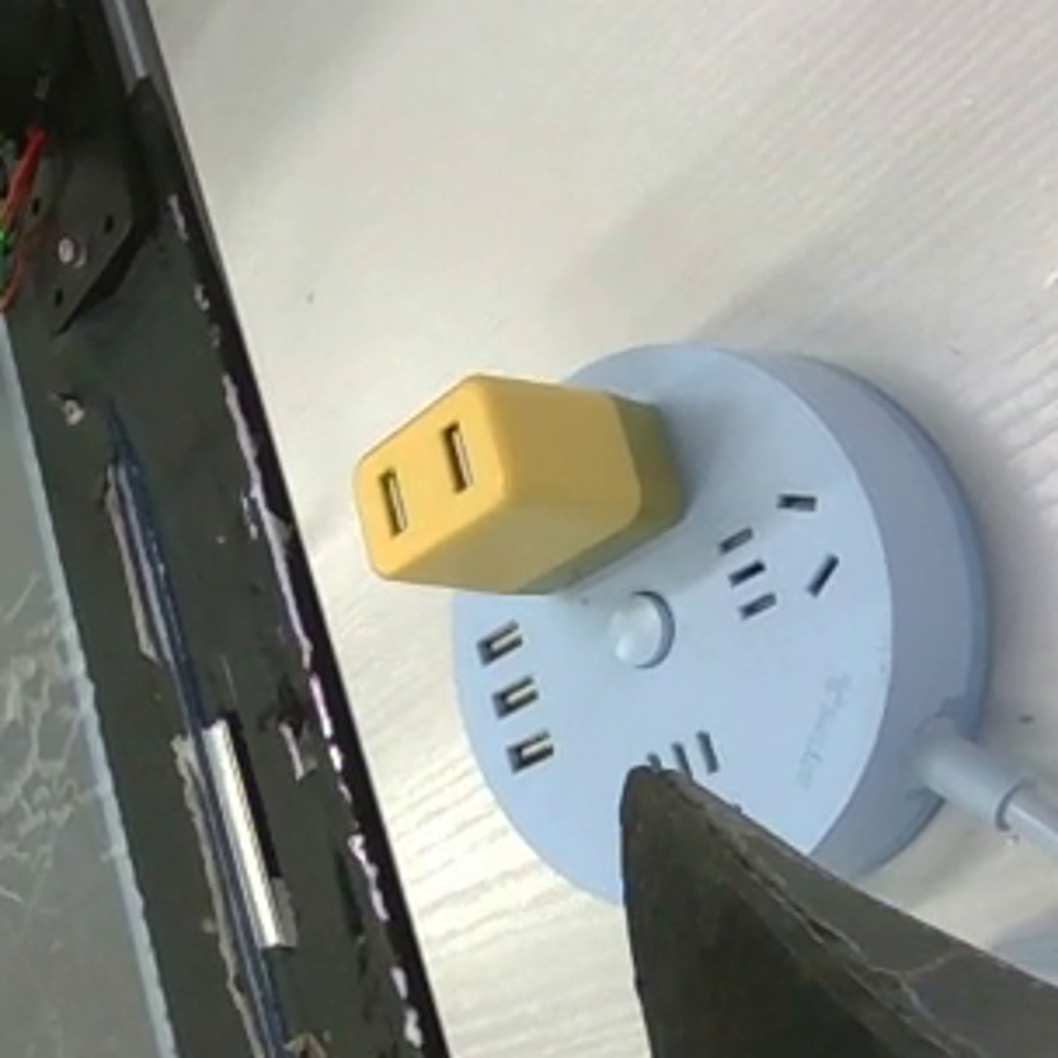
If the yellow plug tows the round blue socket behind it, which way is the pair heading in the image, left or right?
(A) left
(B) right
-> A
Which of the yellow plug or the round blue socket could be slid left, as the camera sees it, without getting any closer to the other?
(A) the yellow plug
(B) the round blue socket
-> A
